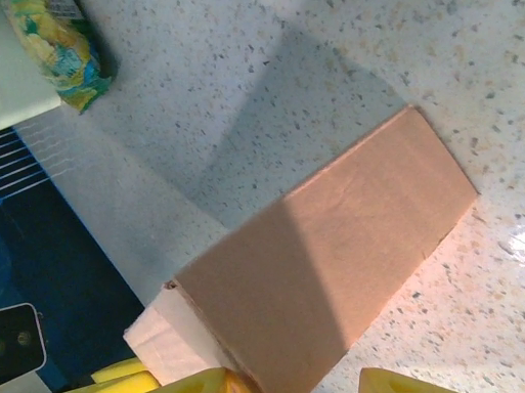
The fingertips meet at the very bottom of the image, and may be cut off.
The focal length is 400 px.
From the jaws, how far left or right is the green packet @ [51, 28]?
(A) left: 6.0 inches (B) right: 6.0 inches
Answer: (A)
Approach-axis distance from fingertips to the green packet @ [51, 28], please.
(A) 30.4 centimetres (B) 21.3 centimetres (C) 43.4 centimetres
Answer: (B)
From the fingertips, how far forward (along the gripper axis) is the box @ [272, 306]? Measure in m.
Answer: 0.010 metres
